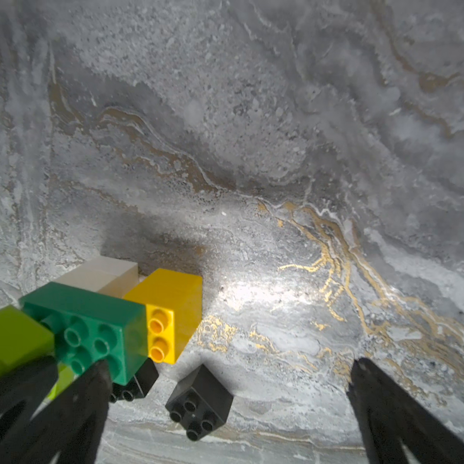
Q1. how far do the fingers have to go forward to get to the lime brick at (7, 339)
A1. In the pointing direction, the distance still to close between the jaws and the lime brick at (7, 339) is 2.1 cm.

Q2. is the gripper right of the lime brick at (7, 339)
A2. Yes.

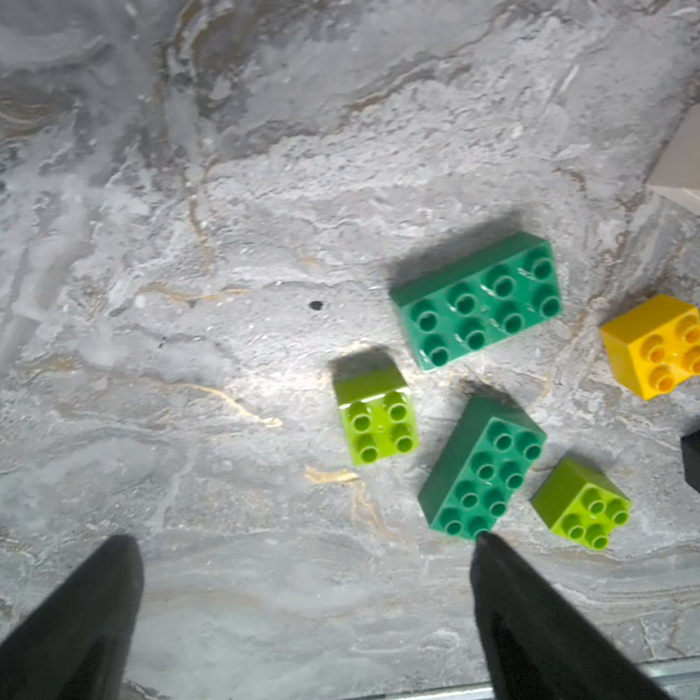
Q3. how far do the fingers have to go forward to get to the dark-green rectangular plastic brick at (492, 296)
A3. In the pointing direction, the distance still to close between the jaws and the dark-green rectangular plastic brick at (492, 296) is 9.2 cm.

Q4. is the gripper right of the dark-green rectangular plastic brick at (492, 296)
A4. No.

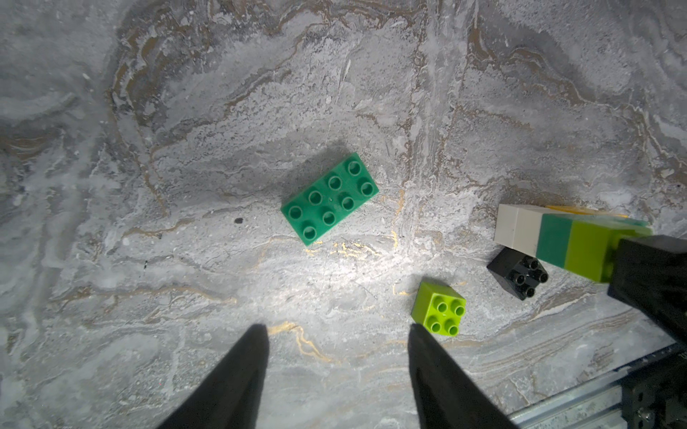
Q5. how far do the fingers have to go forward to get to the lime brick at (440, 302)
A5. In the pointing direction, the distance still to close between the jaws and the lime brick at (440, 302) is 7.2 cm.

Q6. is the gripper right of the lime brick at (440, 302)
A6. No.

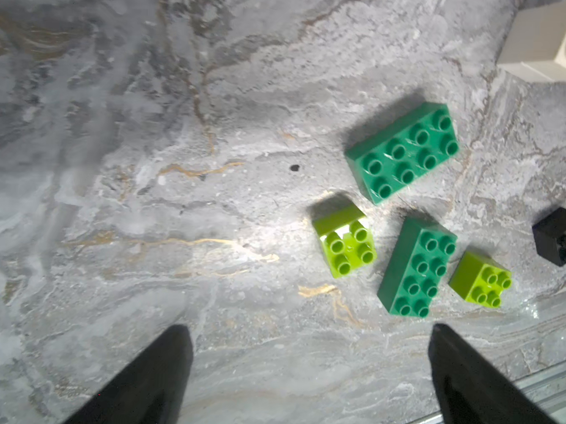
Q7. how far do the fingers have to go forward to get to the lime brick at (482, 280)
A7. In the pointing direction, the distance still to close between the jaws and the lime brick at (482, 280) is 9.6 cm.

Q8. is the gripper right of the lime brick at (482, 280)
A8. No.

